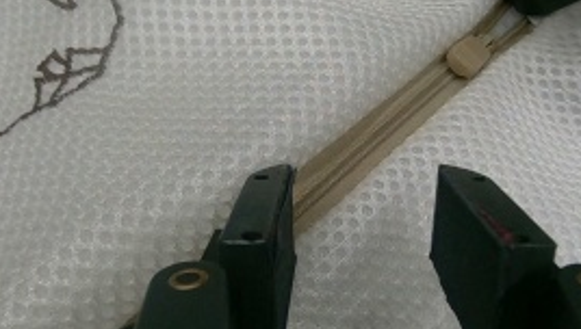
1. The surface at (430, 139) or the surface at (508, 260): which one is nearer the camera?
The surface at (508, 260)
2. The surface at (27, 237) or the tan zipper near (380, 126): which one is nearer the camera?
The surface at (27, 237)
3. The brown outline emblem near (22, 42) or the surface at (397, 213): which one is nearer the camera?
The surface at (397, 213)
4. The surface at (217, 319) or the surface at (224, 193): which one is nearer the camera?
The surface at (217, 319)
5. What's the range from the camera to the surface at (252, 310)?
7.5 centimeters
